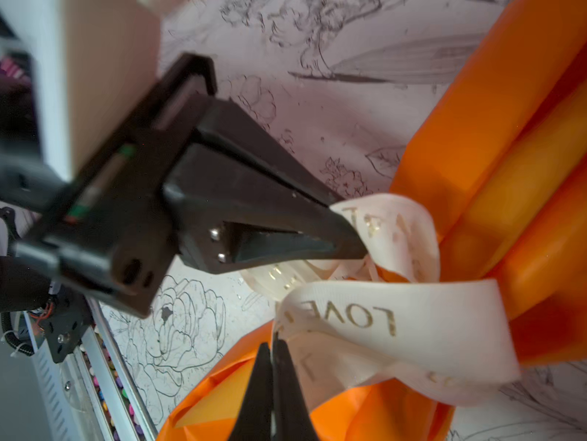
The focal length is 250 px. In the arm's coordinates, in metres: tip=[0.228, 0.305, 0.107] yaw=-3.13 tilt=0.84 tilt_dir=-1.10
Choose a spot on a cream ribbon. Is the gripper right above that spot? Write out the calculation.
Cream ribbon: pixel (382, 316)
Spot straight below the gripper: (329, 322)
Gap right in the image ≈ 0.042 m
Gap up in the image ≈ 0.015 m
Image right, in the arm's axes = (cos(yaw), sin(yaw)) = (cos(-3.13), sin(-3.13)) = (-1.000, -0.012)
Image up, in the arm's axes = (-sin(yaw), cos(yaw)) = (0.012, -1.000)
Move = gap right × image right + gap up × image up = 0.042 × (-1.000, -0.012) + 0.015 × (0.012, -1.000) = (-0.042, -0.016) m
New position = tip + move = (0.228, 0.305) + (-0.042, -0.016) = (0.186, 0.289) m
Length of the move = √((-0.042)² + (-0.016)²) = 0.045 m
Lined up (within 0.02 m)? 0.045 ≥ 0.02, so no
